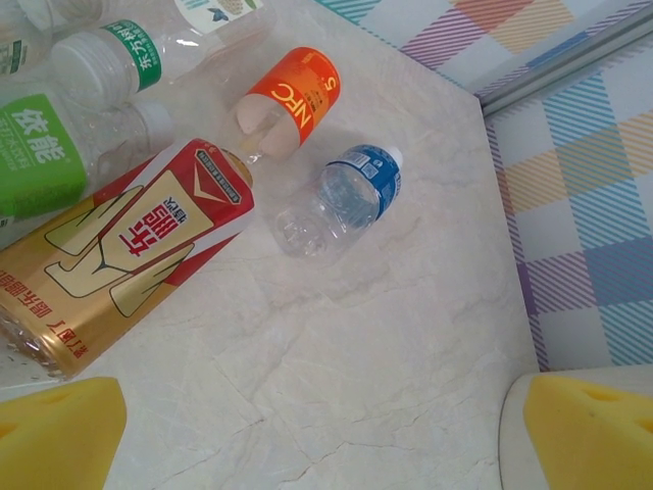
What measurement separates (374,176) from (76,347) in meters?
0.25

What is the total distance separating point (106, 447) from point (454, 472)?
40.9 cm

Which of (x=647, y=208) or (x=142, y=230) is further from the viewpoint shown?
(x=647, y=208)

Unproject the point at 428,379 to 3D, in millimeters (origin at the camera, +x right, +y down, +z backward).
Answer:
(111, 137, -412)

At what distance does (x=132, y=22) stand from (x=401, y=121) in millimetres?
341

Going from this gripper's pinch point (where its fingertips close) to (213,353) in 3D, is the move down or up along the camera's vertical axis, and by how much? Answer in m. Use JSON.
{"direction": "down", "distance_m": 0.038}

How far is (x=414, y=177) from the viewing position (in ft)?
1.62

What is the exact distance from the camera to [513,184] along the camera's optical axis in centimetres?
70.9

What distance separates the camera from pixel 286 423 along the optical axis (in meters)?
0.29

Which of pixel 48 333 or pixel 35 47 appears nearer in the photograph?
pixel 48 333

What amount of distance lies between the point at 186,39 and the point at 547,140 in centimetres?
62.6

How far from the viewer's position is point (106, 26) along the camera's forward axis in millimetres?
236

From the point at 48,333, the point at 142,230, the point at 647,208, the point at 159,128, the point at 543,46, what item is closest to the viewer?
the point at 48,333

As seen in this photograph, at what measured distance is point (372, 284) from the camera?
0.40 meters

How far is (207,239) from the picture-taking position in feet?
0.73

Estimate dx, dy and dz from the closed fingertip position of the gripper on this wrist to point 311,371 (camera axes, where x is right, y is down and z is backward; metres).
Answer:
(-0.008, 0.065, -0.228)

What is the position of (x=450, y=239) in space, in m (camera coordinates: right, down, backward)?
(0.166, -0.009, -0.511)

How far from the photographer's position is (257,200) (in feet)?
1.08

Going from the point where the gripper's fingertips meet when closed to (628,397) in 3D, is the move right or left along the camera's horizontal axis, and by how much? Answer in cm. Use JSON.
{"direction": "right", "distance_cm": 5.9}

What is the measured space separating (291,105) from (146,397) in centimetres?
22.0

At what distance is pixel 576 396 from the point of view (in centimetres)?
7.7

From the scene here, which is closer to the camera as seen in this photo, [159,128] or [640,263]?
[159,128]

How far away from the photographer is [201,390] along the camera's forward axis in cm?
26.1

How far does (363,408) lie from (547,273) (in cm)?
46.8

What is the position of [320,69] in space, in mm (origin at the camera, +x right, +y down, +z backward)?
(0, -143, -324)

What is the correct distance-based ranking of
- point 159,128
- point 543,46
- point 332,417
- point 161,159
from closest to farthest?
point 161,159 < point 159,128 < point 332,417 < point 543,46

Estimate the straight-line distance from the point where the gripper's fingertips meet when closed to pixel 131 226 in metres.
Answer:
0.14
